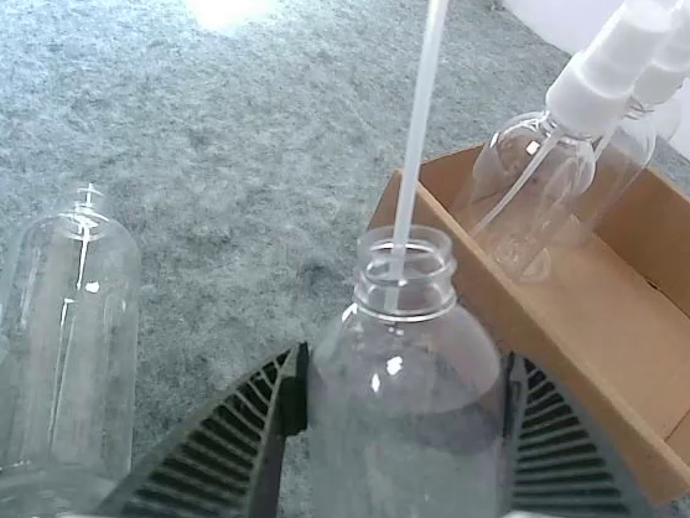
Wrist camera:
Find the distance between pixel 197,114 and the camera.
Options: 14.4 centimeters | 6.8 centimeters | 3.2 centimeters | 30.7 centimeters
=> 30.7 centimeters
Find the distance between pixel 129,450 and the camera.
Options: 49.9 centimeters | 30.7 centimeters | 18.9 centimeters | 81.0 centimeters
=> 18.9 centimeters
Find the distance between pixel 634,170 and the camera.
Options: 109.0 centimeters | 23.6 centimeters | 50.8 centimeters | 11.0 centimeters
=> 23.6 centimeters
